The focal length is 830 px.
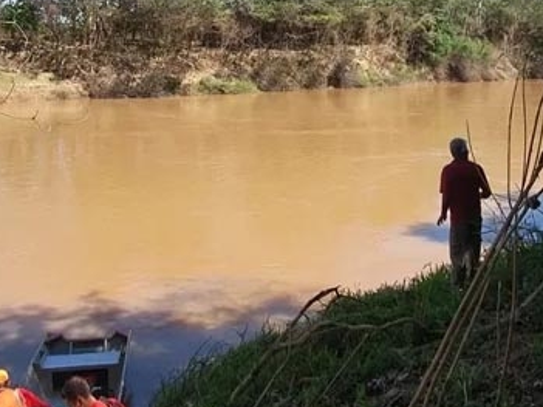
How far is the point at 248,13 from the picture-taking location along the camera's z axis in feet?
136

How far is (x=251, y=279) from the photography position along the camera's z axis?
1207 cm

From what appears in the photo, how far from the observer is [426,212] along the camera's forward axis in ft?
52.4

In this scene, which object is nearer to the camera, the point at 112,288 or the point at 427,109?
the point at 112,288

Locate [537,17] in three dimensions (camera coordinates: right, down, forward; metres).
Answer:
(2.92, -2.04, 9.27)

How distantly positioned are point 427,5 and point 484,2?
4.93 meters

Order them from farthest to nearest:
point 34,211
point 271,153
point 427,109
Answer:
point 427,109, point 271,153, point 34,211

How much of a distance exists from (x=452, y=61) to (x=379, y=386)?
45.4 m

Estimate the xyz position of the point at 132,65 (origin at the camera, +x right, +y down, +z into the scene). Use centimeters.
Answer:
(-658, -648, 3881)

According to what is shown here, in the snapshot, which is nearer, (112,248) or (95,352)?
(95,352)

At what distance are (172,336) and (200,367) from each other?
3.24 m

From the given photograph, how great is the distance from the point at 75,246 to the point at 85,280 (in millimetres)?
1991

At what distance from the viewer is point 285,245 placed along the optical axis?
1390 centimetres

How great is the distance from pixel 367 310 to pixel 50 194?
43.5 ft

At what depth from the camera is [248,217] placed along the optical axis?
1590 cm

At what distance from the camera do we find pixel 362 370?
4.69m

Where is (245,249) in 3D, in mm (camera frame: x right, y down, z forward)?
(-444, 773, 13681)

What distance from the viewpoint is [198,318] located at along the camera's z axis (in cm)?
1040

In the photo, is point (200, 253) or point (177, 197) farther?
point (177, 197)

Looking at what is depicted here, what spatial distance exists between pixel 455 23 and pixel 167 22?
696 inches

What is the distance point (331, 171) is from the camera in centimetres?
2063

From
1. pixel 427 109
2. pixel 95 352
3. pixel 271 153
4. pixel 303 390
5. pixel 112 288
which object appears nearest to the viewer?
pixel 303 390

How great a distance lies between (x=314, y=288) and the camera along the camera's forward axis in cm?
1147
